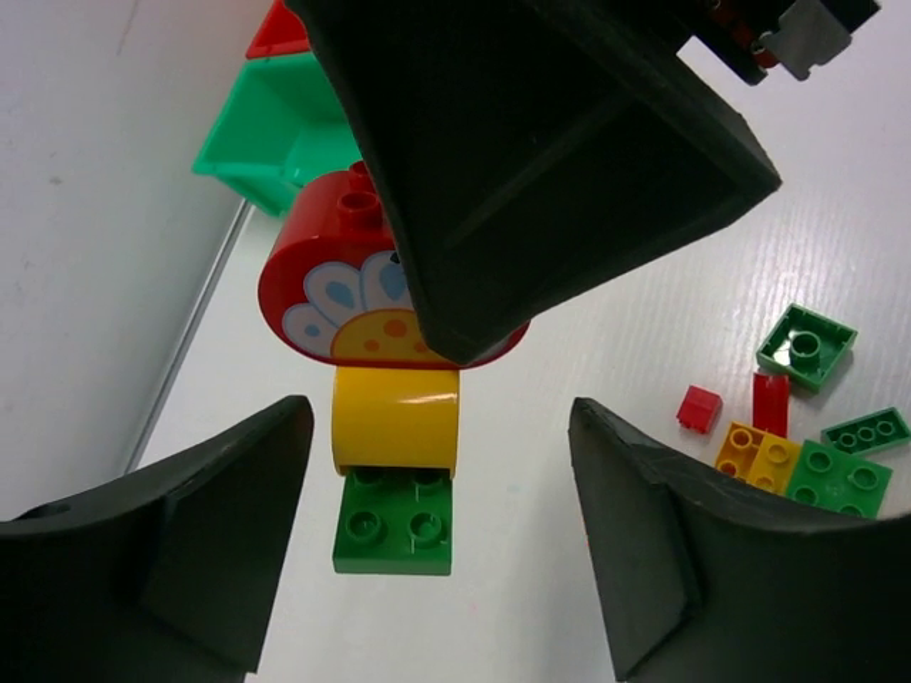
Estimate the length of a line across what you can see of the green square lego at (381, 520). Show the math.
Real size ≈ 2.9 cm
Edge pixels: (340, 520), (451, 522)
Size in pixels = √((451 - 340)² + (522 - 520)²) = 111 px
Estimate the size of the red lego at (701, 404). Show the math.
Real size ≈ 2.1 cm
Edge pixels: (691, 428), (708, 391)
Size in pixels = √((708 - 691)² + (428 - 391)²) = 41 px
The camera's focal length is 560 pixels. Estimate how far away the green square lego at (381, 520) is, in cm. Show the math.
Depth = focal length × real size / size in pixels = 560 × 2.9 / 111 = 14.6 cm
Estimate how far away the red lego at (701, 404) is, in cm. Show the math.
Depth = focal length × real size / size in pixels = 560 × 2.1 / 41 = 28.7 cm
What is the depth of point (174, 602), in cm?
8.0
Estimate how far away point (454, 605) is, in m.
0.33
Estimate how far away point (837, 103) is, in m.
0.32
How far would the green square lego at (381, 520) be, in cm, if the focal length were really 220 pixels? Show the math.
Depth = focal length × real size / size in pixels = 220 × 2.9 / 111 = 5.7 cm
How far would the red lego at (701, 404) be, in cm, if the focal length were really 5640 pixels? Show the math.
Depth = focal length × real size / size in pixels = 5640 × 2.1 / 41 = 288.9 cm
